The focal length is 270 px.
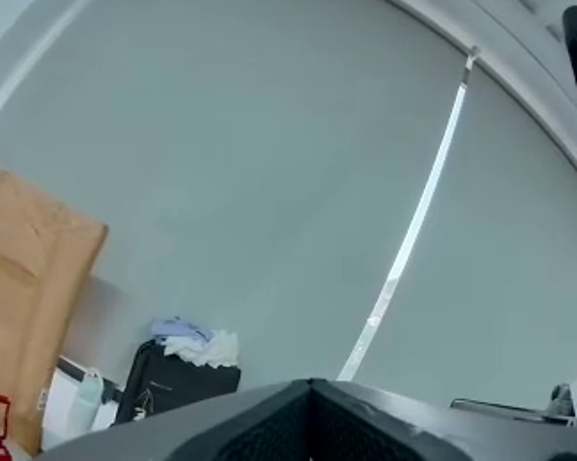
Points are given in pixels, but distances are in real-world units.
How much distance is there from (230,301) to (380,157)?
2.557ft

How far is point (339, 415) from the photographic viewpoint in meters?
0.081

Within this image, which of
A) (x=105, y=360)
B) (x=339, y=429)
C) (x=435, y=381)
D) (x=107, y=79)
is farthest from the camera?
(x=435, y=381)

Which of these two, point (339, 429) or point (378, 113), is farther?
point (378, 113)

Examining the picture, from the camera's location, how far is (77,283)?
562 mm

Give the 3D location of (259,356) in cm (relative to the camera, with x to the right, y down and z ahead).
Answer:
(-10.5, 43.8, 87.2)

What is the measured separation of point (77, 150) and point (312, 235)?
2.928 ft

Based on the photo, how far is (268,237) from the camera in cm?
91.3

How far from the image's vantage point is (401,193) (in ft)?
3.357

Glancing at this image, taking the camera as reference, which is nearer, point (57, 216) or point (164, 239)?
point (57, 216)

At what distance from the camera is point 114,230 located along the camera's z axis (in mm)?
814

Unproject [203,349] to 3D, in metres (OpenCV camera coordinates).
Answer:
(-0.256, 0.353, 0.743)

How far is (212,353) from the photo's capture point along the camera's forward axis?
75.7cm

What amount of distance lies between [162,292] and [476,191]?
135.8 centimetres

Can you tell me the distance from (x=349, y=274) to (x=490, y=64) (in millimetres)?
1392

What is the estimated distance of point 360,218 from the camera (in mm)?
982

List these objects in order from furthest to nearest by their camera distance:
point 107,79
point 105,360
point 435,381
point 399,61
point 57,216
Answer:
point 399,61 > point 435,381 > point 107,79 > point 105,360 > point 57,216

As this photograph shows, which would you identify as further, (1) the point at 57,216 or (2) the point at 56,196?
(2) the point at 56,196

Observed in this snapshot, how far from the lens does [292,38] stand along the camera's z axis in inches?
39.38

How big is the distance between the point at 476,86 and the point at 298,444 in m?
1.690

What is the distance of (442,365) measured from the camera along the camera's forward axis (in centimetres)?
97.5

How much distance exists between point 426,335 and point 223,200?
37.53 inches

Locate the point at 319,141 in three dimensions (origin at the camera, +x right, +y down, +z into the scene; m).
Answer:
(0.113, -0.332, 0.976)
